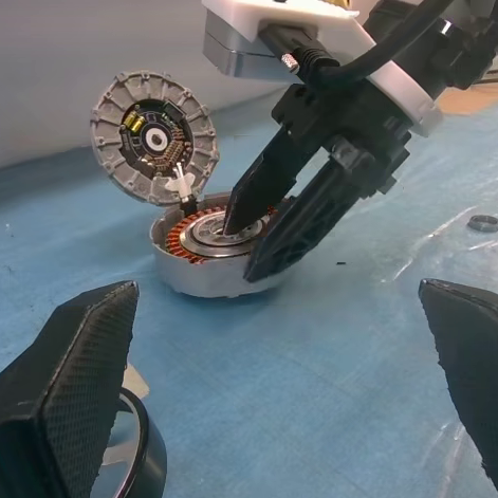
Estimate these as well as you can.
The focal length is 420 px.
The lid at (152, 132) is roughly 0.085 meters across.
